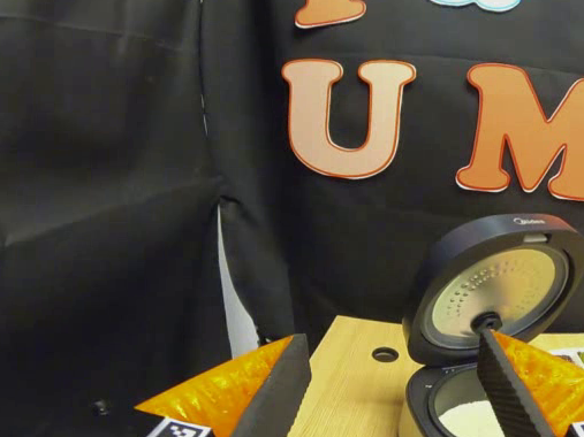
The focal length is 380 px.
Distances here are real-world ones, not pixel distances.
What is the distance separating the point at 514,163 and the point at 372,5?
54.0cm

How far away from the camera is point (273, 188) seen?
3.451 feet

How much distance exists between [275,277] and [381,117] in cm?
65.0

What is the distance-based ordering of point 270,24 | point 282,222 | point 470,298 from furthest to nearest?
1. point 282,222
2. point 270,24
3. point 470,298

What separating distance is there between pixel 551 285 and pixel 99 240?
762 millimetres

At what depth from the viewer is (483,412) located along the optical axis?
41.0cm

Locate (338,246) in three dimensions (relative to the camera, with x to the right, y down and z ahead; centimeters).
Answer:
(11.8, 8.4, 95.7)

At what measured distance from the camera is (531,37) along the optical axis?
0.577 meters

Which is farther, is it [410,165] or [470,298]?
[410,165]

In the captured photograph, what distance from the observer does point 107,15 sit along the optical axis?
595 mm

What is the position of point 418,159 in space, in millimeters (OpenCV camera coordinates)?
(280, -150, 774)

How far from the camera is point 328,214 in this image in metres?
0.936

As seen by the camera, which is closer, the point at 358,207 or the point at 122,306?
the point at 122,306

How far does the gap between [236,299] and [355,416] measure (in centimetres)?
69.5

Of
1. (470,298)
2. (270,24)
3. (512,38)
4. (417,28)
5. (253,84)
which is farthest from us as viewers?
(253,84)

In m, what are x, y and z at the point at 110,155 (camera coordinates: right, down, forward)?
(-0.381, -0.130, 0.683)

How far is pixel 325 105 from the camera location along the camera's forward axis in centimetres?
84.5

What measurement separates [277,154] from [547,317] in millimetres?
799

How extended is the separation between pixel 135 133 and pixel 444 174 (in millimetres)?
697

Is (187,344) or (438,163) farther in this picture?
(187,344)

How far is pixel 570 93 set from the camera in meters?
0.571

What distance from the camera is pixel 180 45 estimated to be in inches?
33.64

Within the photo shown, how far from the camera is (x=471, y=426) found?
387 mm
